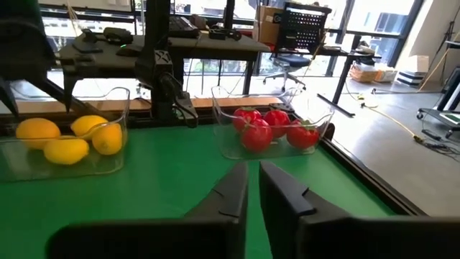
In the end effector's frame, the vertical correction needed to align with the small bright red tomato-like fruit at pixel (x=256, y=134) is 4.9 in down.
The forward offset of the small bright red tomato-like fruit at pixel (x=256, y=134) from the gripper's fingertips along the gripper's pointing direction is 14.0 in.
